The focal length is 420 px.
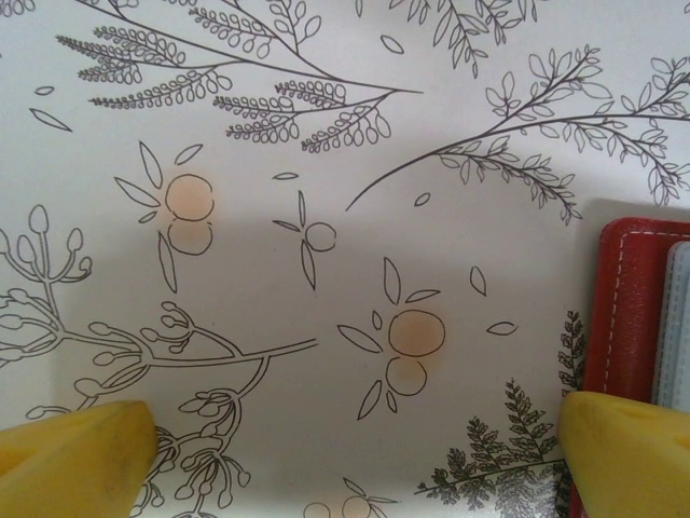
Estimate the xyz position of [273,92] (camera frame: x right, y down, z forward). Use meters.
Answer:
(-0.016, -0.036, 0.090)

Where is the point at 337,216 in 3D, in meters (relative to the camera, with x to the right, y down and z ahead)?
(-0.002, -0.009, 0.092)

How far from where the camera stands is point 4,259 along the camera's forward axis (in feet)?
0.295

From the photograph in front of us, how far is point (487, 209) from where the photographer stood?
9.3 centimetres

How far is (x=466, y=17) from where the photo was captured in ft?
0.297

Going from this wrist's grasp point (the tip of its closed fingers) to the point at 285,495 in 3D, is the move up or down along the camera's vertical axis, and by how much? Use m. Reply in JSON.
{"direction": "down", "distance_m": 0.020}

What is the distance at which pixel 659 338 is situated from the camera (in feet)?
0.295

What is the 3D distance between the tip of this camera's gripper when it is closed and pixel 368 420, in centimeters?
0.4

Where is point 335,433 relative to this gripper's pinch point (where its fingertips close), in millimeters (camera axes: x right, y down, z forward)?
(-5, 5, 2)

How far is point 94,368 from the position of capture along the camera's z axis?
92mm

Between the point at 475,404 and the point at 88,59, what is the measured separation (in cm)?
11.3

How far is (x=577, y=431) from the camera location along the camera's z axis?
0.087 meters

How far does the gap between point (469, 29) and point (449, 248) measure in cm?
4.8

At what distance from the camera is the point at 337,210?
9.2 cm

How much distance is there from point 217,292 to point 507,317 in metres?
0.065

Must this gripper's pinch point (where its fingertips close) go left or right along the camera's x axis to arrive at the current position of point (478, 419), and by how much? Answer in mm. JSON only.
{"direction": "right", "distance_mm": 28}

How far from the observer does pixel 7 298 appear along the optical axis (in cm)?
9.1

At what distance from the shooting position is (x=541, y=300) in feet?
0.312

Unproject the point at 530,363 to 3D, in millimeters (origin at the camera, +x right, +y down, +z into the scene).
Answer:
(42, 24, 96)

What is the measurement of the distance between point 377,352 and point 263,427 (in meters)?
0.031

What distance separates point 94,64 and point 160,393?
7.2cm

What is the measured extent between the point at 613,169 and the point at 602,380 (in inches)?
1.85
